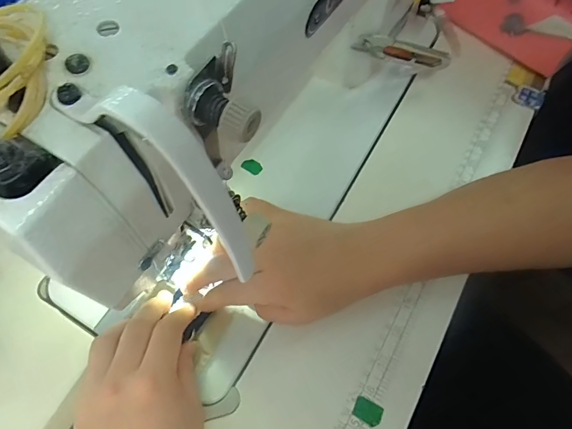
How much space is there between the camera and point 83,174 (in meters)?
0.117

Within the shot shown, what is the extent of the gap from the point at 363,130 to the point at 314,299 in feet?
0.681

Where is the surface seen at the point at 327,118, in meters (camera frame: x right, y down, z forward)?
(0.044, -0.103, 0.423)

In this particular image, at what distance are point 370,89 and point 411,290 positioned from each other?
0.741 ft

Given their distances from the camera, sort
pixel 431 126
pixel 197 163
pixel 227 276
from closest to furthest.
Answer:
pixel 197 163 → pixel 227 276 → pixel 431 126

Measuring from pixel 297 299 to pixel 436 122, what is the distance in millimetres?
250

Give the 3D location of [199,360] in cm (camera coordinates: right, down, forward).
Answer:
(-6.6, 11.1, 29.3)

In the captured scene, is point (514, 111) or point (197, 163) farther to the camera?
point (514, 111)

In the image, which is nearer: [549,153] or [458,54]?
[458,54]

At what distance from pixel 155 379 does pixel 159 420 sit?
22mm

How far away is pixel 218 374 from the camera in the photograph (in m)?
0.290

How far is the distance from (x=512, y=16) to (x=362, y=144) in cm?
21.5

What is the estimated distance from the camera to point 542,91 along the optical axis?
1.415 feet

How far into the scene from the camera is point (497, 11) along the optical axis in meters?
0.417

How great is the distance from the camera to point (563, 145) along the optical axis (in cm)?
58.8

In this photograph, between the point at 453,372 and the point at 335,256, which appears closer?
the point at 335,256

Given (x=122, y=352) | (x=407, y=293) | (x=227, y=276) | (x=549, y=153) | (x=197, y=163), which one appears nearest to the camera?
(x=197, y=163)

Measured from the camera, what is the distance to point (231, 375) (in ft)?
0.949

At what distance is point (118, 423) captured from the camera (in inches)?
8.45

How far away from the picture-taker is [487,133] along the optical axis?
1.318ft

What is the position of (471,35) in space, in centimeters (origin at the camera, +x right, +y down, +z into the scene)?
(20.9, -20.2, 44.8)

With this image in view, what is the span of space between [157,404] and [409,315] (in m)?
0.196

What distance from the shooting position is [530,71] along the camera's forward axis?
437 mm
